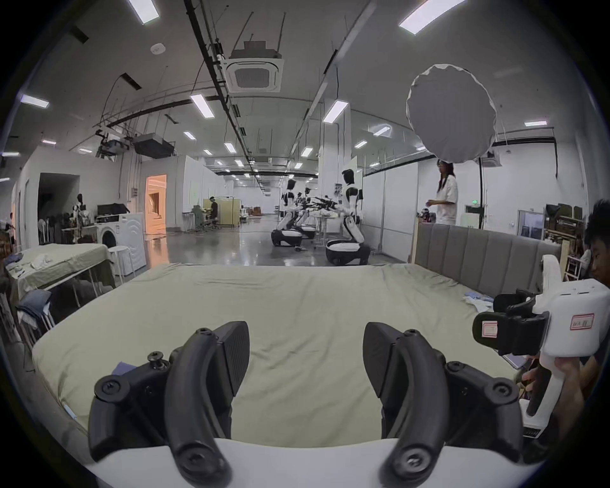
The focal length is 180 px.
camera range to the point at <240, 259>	3.20 metres.
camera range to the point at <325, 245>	4.42 metres.
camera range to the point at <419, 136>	1.20 metres.
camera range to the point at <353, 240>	3.00 metres.
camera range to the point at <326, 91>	4.85 metres.
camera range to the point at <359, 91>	4.55 metres.
